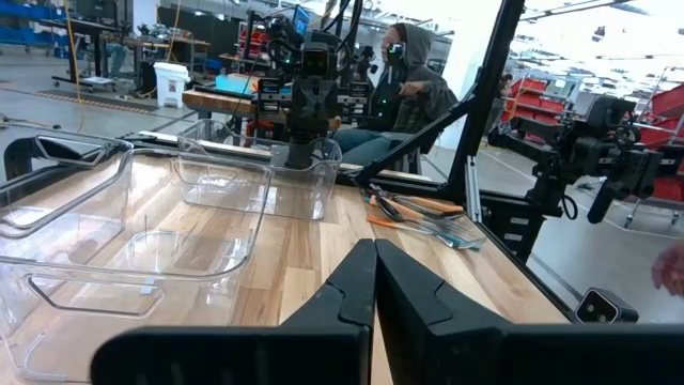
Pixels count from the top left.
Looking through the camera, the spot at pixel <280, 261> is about 44.2 centimeters away.
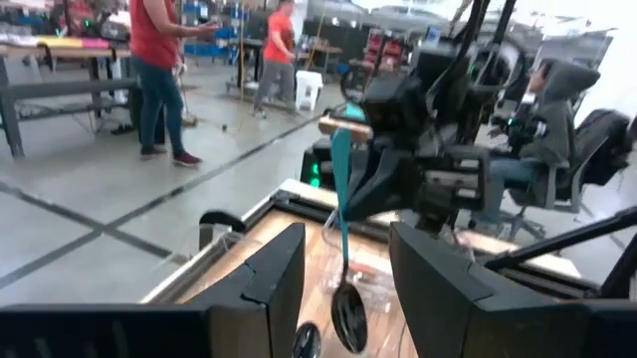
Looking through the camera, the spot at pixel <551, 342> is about 4.2 centimeters away.
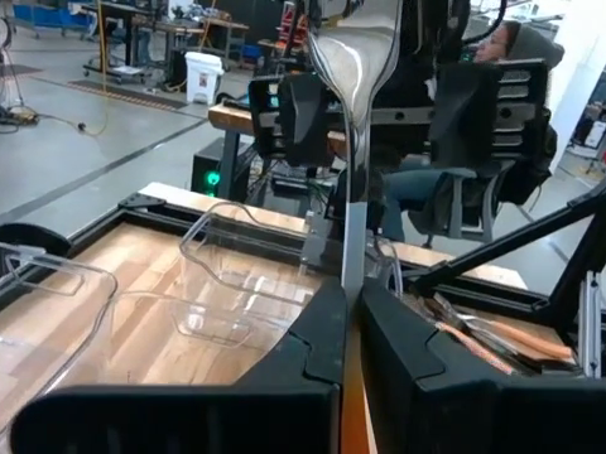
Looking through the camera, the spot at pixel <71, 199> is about 262.2 centimeters away.
